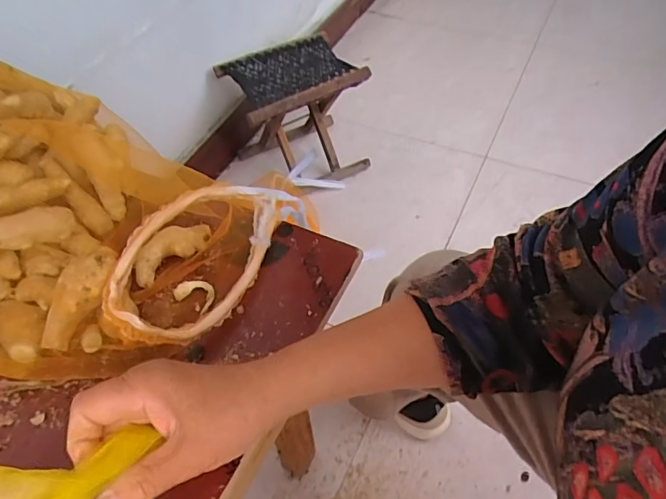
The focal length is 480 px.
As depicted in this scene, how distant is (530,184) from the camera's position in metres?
1.195

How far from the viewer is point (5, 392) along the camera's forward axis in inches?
15.36

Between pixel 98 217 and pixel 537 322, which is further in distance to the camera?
pixel 98 217

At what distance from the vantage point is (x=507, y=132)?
1.306 m

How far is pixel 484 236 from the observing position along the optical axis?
3.584 feet

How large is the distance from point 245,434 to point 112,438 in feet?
0.259

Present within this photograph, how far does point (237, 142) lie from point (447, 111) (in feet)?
2.086

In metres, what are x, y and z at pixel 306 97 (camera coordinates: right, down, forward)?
(-0.056, -0.318, 0.998)

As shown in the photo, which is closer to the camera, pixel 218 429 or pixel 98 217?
pixel 218 429

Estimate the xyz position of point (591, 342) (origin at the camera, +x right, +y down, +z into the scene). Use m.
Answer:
(0.143, 0.052, 0.264)

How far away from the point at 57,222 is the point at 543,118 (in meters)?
1.316

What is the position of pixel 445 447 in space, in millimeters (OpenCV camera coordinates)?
(196, 346, 833)

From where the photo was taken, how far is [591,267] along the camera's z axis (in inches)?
10.73

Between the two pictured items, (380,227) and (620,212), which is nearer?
(620,212)

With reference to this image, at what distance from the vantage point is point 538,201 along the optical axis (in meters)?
1.132

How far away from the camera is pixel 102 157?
48.1 centimetres

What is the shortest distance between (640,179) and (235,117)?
1059 millimetres

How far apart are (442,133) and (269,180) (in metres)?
0.547

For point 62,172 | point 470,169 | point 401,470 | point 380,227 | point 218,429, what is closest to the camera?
point 218,429

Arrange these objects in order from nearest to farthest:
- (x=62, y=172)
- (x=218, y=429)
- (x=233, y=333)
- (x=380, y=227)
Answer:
(x=218, y=429), (x=233, y=333), (x=62, y=172), (x=380, y=227)

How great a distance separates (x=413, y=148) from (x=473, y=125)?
227 millimetres

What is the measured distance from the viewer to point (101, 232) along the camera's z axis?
18.93 inches

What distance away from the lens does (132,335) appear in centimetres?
35.0
